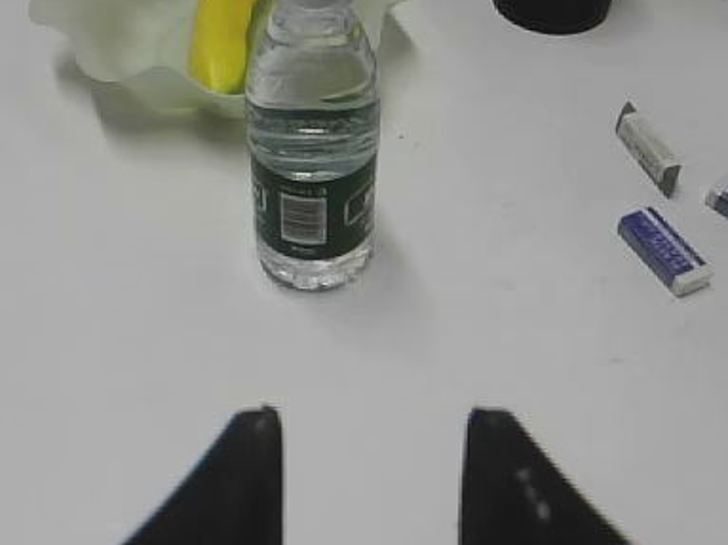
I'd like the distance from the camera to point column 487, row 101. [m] 0.555
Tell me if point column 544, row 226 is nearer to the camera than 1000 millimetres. Yep.
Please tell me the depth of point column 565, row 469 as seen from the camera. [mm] 400
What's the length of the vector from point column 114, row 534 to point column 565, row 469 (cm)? 18.5
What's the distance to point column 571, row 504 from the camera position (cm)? 9.4
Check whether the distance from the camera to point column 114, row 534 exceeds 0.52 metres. Nope.
